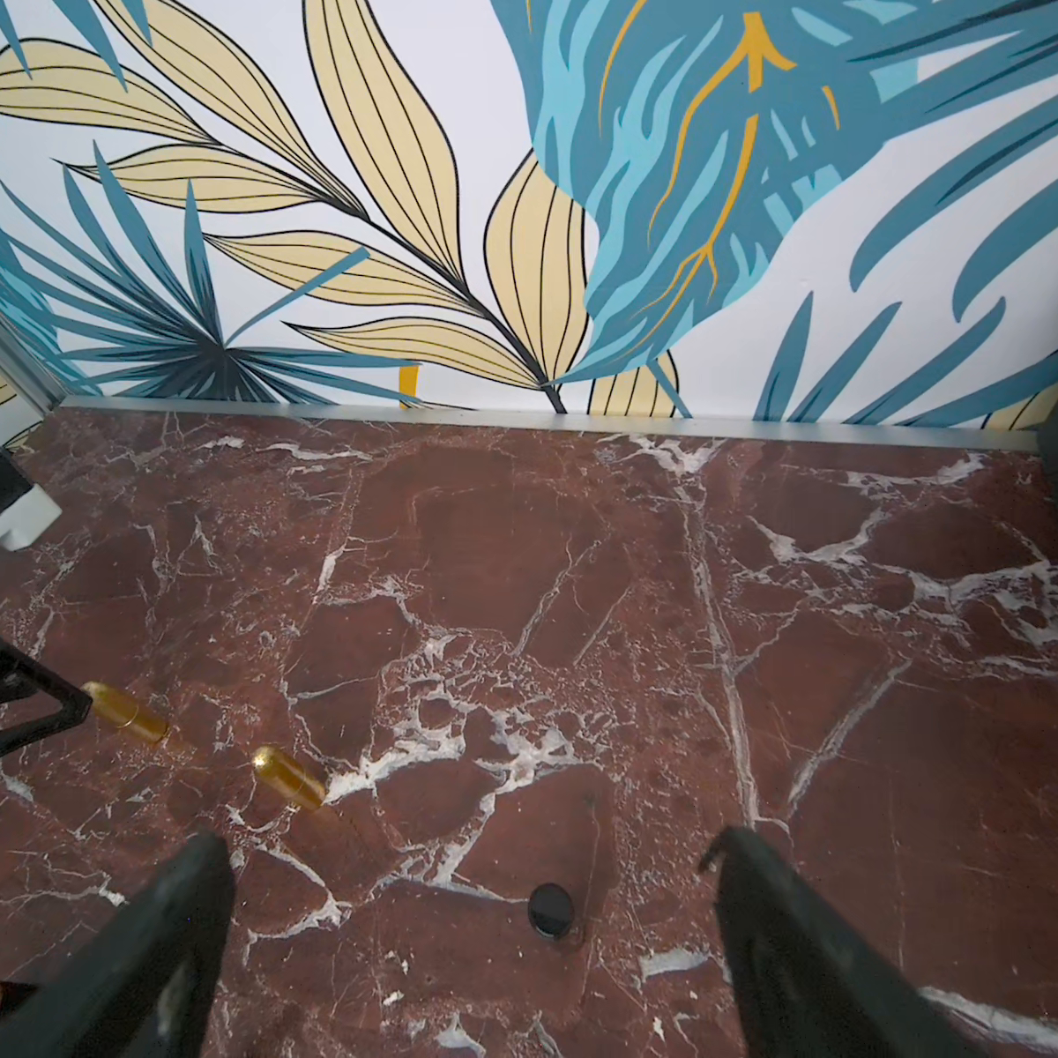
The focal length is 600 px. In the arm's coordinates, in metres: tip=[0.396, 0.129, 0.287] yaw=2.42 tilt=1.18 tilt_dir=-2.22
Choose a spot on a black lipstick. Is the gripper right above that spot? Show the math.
Black lipstick: pixel (550, 906)
Going straight down, the gripper lands at: (574, 1006)
Gap right in the image ≈ -0.002 m
Gap up in the image ≈ 0.026 m
Image right, in the arm's axes = (cos(yaw), sin(yaw)) = (cos(2.42), sin(2.42)) = (-0.751, 0.661)
Image up, in the arm's axes = (-sin(yaw), cos(yaw)) = (-0.661, -0.751)
Move = gap right × image right + gap up × image up = -0.002 × (-0.751, 0.661) + 0.026 × (-0.661, -0.751) = (-0.016, -0.021) m
New position = tip + move = (0.396, 0.129) + (-0.016, -0.021) = (0.380, 0.108) m
Distance to move = √((-0.016)² + (-0.021)²) = 0.026 m
Lined up (within 0.02 m)? 0.026 ≥ 0.02, so no
